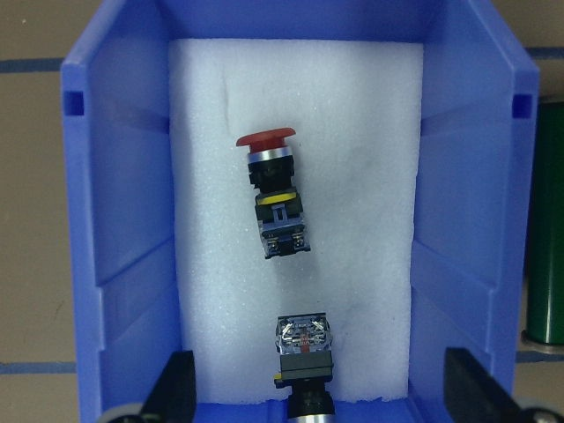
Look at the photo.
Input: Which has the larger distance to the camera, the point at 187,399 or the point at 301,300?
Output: the point at 301,300
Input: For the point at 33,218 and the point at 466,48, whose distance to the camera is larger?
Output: the point at 33,218
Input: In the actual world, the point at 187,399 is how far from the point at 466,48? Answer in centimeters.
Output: 21.1 centimeters
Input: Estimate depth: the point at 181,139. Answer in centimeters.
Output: 28.2 centimeters
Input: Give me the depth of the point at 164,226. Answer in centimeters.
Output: 27.1 centimeters
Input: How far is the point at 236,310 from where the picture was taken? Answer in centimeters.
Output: 29.4 centimeters
